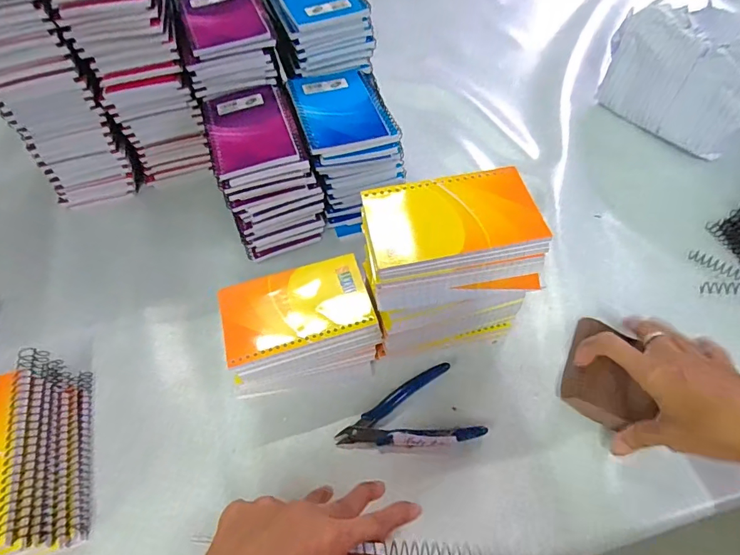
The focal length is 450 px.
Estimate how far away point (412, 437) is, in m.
0.393
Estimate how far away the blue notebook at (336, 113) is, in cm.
48.8
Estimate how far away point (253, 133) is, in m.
0.471
